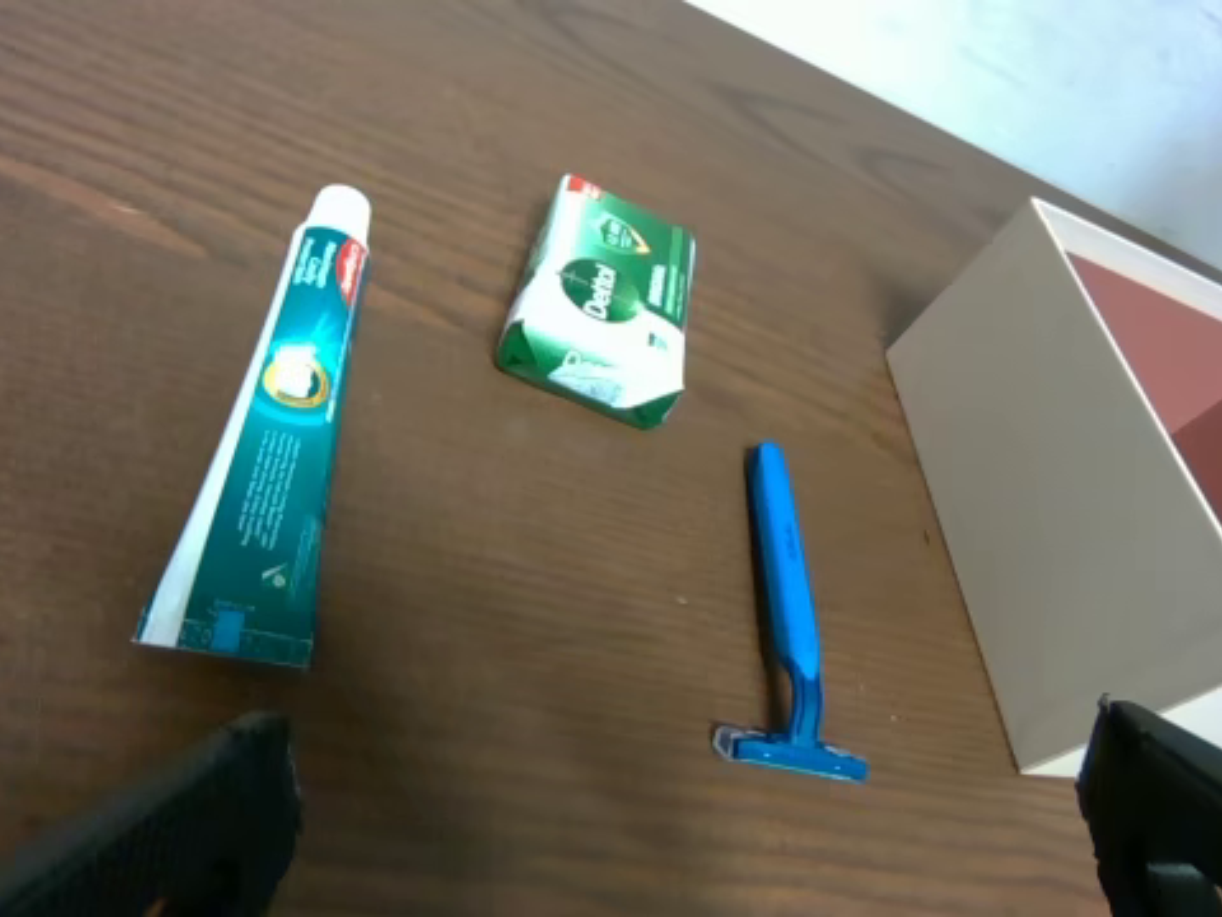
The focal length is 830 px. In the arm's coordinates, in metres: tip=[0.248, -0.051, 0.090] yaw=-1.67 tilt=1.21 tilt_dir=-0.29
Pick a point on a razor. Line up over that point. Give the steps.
Razor: at (787, 750)
Going straight down, the gripper lands: below the image
Gap right in the image ≈ 0.083 m
Gap up in the image ≈ 0.047 m
Image right, in the arm's axes = (cos(yaw), sin(yaw)) = (cos(-1.67), sin(-1.67)) = (-0.099, -0.995)
Image up, in the arm's axes = (-sin(yaw), cos(yaw)) = (0.995, -0.099)
Move = gap right · image right + gap up · image up = 0.083 · (-0.099, -0.995) + 0.047 · (0.995, -0.099) = (0.039, -0.087) m
Goal = tip + move = (0.248, -0.051) + (0.039, -0.087) = (0.287, -0.138) m
Distance to move = √(0.039² + (-0.087)²) = 0.095 m
Lined up to begin with (within 0.02 m)? 0.095 ≥ 0.02, so no
